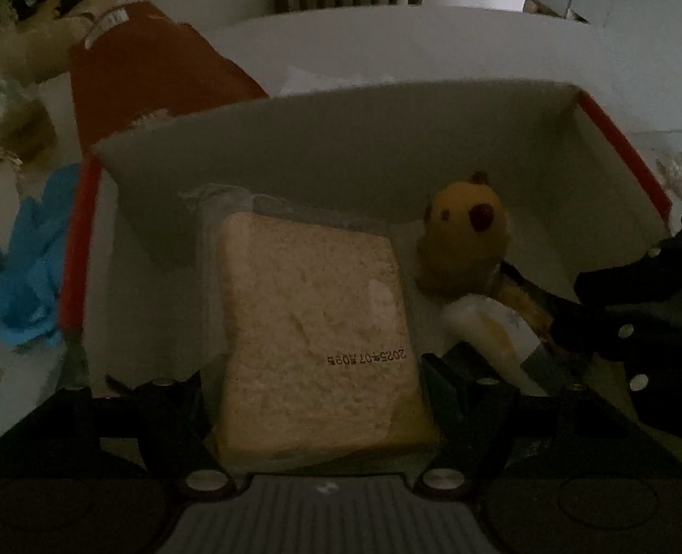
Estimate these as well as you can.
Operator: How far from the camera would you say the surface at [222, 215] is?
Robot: 16.0 cm
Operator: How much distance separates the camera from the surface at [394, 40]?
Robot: 41.0 cm
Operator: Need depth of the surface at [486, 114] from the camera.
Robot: 20.3 cm
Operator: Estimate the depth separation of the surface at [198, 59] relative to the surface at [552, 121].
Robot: 11.3 cm
